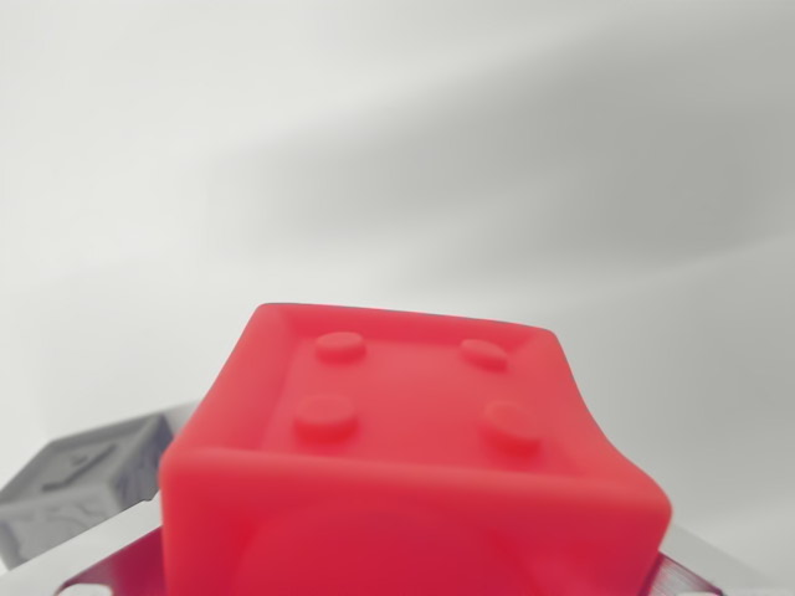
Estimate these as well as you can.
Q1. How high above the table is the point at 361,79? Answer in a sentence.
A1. It's 0 mm up.

